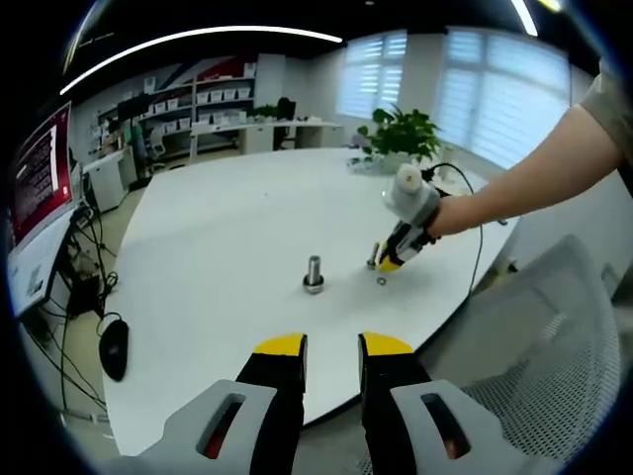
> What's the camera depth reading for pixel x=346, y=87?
130.6 in
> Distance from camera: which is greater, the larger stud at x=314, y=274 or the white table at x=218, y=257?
the white table
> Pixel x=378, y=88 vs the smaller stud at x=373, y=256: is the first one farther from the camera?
yep
